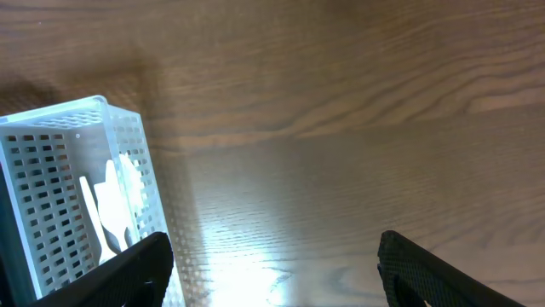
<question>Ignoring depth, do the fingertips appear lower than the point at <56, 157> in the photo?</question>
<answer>Yes.</answer>
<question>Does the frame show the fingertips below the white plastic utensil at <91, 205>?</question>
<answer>Yes.</answer>
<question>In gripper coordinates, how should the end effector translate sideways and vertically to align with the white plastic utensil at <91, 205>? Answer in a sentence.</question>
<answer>You'd move 23.8 cm left and 14.3 cm down.</answer>
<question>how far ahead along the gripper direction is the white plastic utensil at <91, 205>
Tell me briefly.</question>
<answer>Close to 22.8 cm.</answer>
